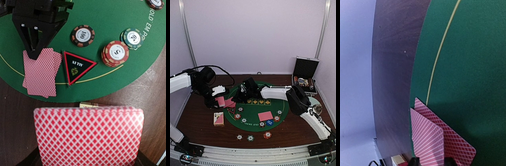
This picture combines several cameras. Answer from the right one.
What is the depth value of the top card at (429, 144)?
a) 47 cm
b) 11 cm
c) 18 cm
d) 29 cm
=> b)
